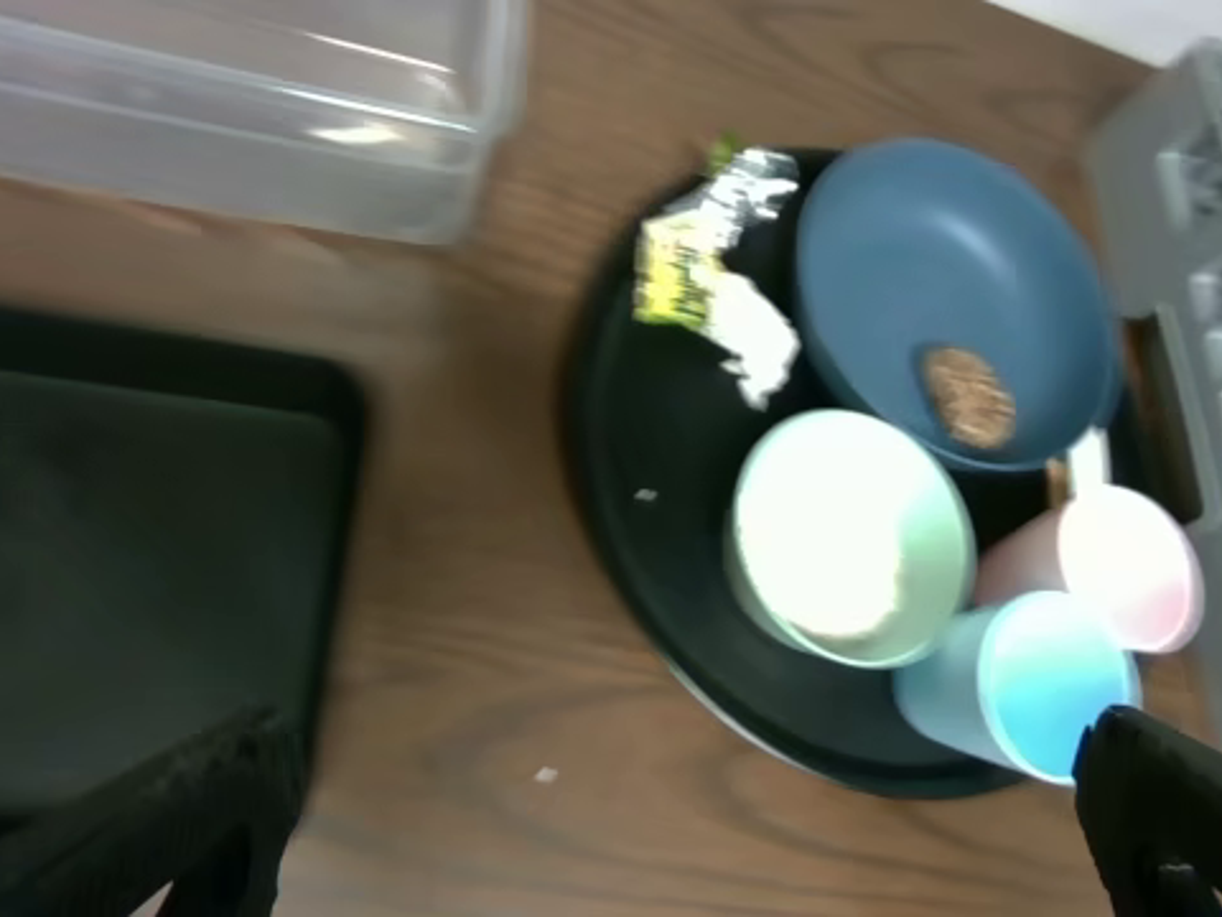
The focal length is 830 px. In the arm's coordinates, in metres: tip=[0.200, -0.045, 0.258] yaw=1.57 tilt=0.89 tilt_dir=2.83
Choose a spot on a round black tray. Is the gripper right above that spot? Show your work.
Round black tray: at (655, 587)
Spot straight below the gripper: (449, 776)
Error right in the image ≈ 0.082 m
Error up in the image ≈ 0.082 m
Image right, in the arm's axes = (cos(yaw), sin(yaw)) = (cos(1.57), sin(1.57)) = (0.001, 1.000)
Image up, in the arm's axes = (-sin(yaw), cos(yaw)) = (-1.000, 0.001)
Move = error right · image right + error up · image up = 0.082 · (0.001, 1.000) + 0.082 · (-1.000, 0.001) = (-0.082, 0.082) m
New position = tip + move = (0.200, -0.045) + (-0.082, 0.082) = (0.118, 0.037) m
Distance to move = √((-0.082)² + 0.082²) = 0.116 m
Lined up (within 0.02 m)? 0.116 ≥ 0.02, so no
